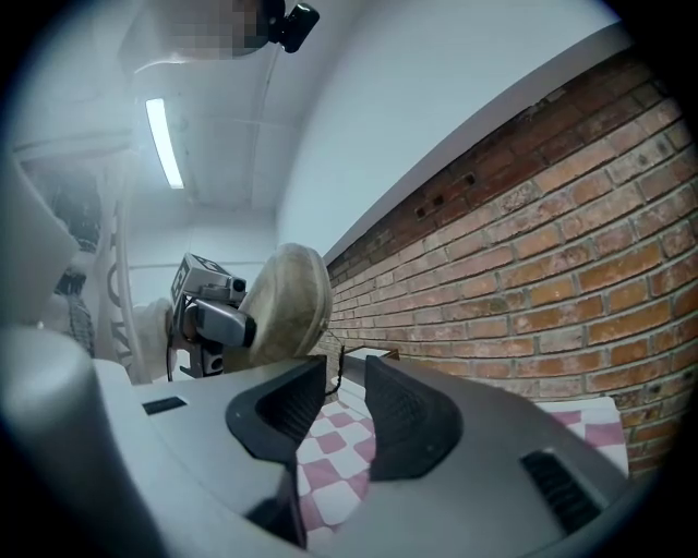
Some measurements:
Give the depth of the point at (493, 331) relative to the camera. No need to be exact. approx. 14 in
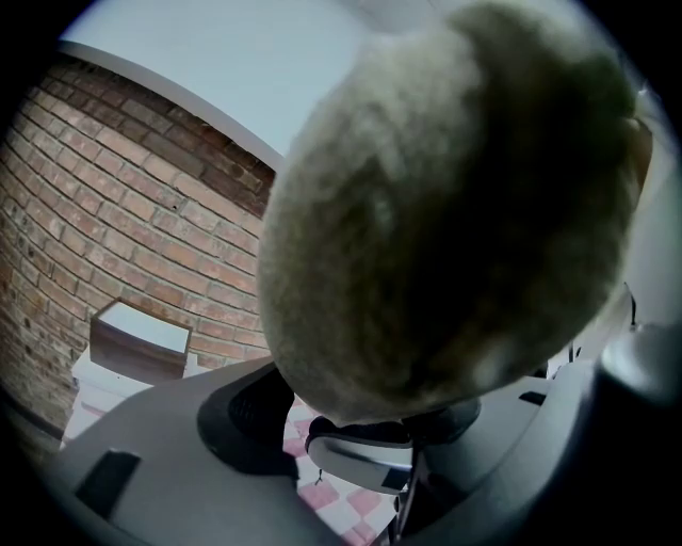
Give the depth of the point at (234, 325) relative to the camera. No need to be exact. approx. 18 in
